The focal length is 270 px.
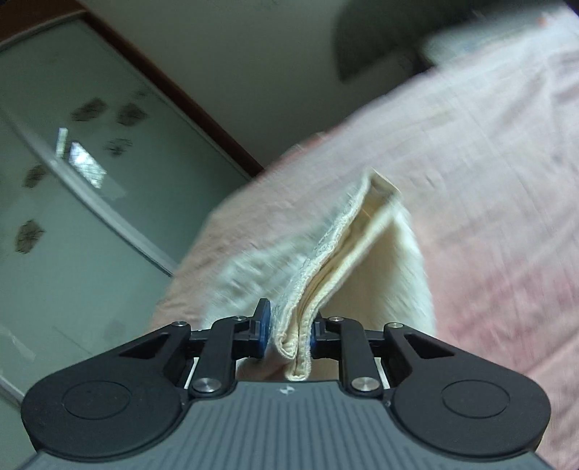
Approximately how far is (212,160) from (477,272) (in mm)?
1348

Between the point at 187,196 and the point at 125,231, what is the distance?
1.169 ft

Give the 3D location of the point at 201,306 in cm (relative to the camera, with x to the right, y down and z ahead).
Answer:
(-15.8, 11.5, 46.2)

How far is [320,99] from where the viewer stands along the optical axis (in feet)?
3.637

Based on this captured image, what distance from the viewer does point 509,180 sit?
17.4 cm

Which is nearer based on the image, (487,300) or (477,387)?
(477,387)

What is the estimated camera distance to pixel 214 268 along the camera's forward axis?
53.4 cm

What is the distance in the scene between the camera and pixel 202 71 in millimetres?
1090

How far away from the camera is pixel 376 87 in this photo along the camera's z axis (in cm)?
100.0

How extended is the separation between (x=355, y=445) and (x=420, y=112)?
1.515 feet

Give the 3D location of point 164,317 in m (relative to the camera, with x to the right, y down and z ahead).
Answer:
(-0.280, 0.167, 0.544)

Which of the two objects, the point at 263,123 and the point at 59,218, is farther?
the point at 263,123

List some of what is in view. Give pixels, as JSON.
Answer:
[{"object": "pants", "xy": [326, 260]}]

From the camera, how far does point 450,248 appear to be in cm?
18.8

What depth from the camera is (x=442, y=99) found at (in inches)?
13.32

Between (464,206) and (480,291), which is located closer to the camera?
(480,291)

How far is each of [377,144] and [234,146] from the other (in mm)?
1120

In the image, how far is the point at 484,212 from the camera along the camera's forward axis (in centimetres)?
18.0
